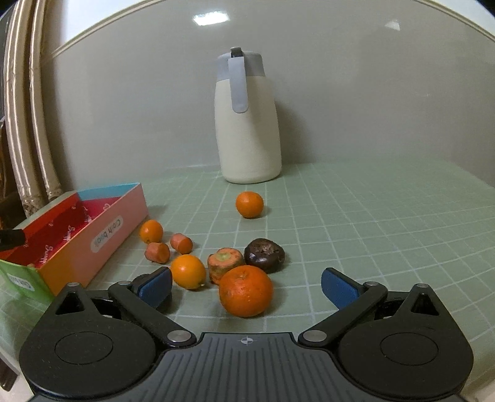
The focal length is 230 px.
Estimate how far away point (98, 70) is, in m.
0.504
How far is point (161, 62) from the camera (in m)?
0.495
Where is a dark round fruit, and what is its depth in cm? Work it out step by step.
Location: (265, 255)
Edge pixels: (246, 246), (283, 262)
Size in the image = √((283 - 246)² + (262 - 246)²) = 40 px
Real size ≈ 3.9 cm
Depth = focal length · real size / size in the image = 230 · 3.9 / 40 = 22.4 cm
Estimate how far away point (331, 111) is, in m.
0.511
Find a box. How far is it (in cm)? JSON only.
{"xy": [92, 229], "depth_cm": 23.2}
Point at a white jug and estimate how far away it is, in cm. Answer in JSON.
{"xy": [248, 124], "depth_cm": 39.9}
